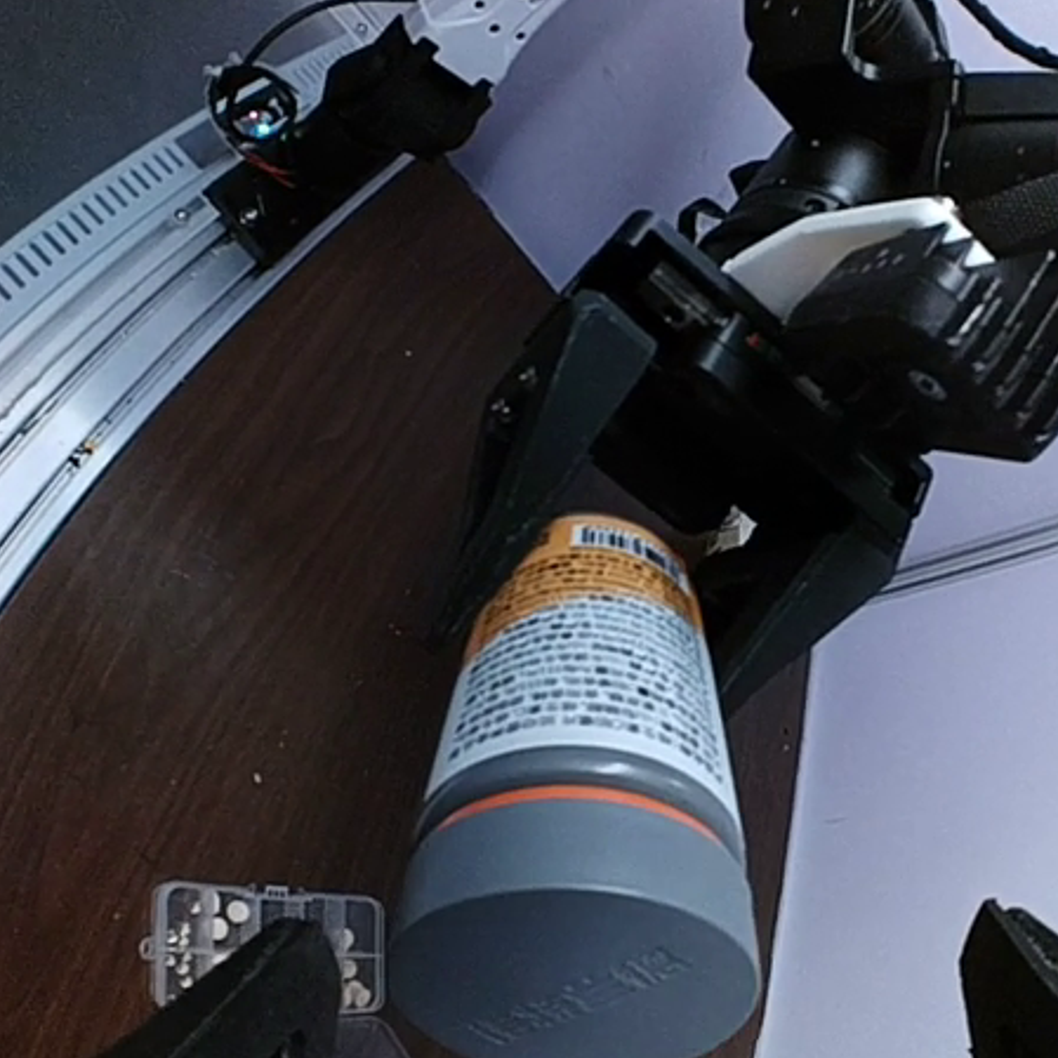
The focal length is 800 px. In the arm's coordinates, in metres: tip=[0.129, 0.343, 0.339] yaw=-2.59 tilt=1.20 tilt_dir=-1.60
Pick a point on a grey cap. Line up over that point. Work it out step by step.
Grey cap: at (576, 936)
Going straight down, the gripper lands at: (651, 970)
Gap right in the image ~ -0.011 m
Gap up in the image ~ 0.005 m
Image right, in the arm's axes = (cos(yaw), sin(yaw)) = (cos(-2.59), sin(-2.59)) = (-0.852, -0.524)
Image up, in the arm's axes = (-sin(yaw), cos(yaw)) = (0.524, -0.852)
Move = gap right * image right + gap up * image up = -0.011 * (-0.852, -0.524) + 0.005 * (0.524, -0.852) = (0.012, 0.002) m
New position = tip + move = (0.129, 0.343) + (0.012, 0.002) = (0.141, 0.345) m
Distance to move = sqrt(0.012**2 + 0.002**2) = 0.012 m
Already lined up (within 0.02 m)? 0.012 < 0.02, so yes
